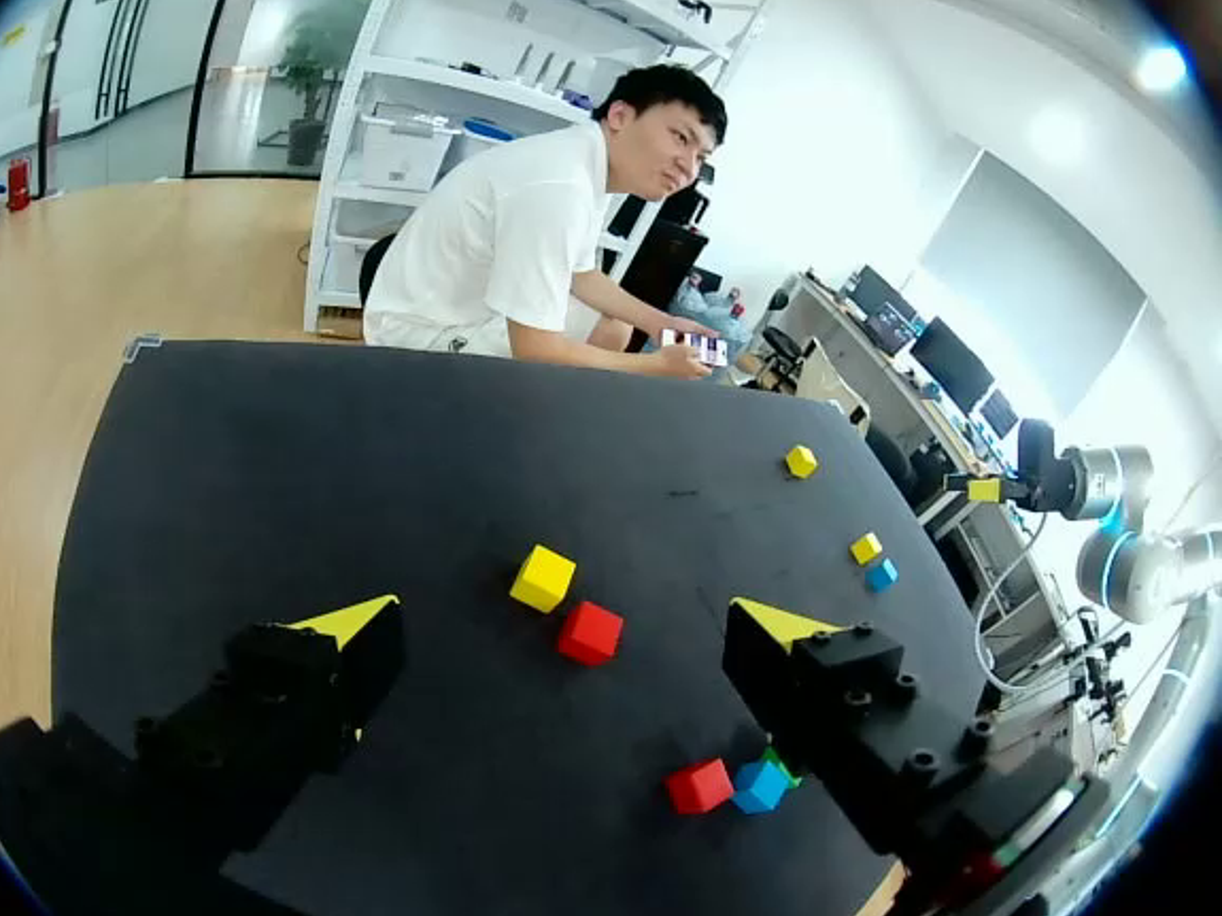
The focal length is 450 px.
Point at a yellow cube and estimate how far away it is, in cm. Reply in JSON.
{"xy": [545, 579], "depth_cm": 28.2}
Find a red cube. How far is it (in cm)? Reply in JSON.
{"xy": [591, 628], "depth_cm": 27.0}
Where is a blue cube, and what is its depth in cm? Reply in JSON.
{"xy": [761, 783], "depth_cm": 22.2}
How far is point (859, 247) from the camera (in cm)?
243.2
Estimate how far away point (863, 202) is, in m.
2.157
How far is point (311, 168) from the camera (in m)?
2.466
